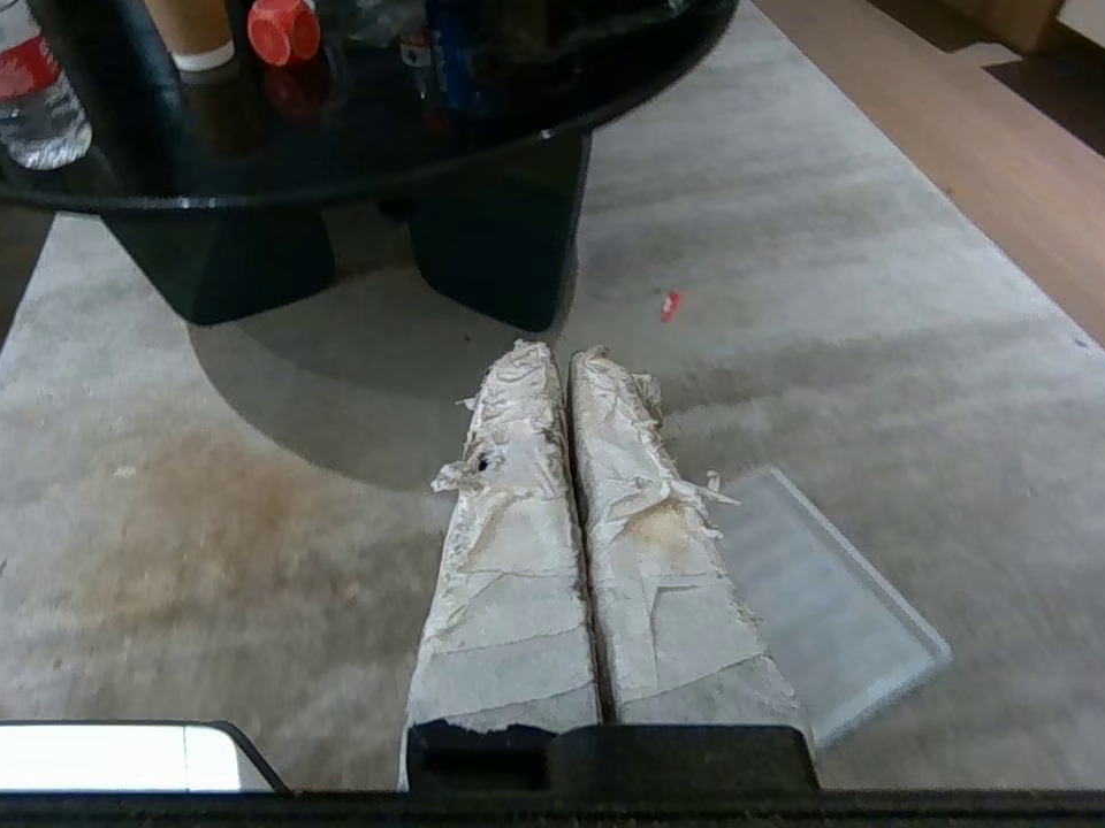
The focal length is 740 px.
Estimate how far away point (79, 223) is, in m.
1.32
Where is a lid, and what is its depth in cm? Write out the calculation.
Position in the image: (830, 598)
Edge pixels: (736, 478), (888, 704)
Size in the image = sqrt((888 - 736)^2 + (704 - 478)^2) = 272 px
True size ≈ 27.8 cm
Distance = focal length * true size / size in the image = 740 * 27.8 / 272 = 75.6 cm
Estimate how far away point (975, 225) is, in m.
1.16
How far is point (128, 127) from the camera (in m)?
0.65
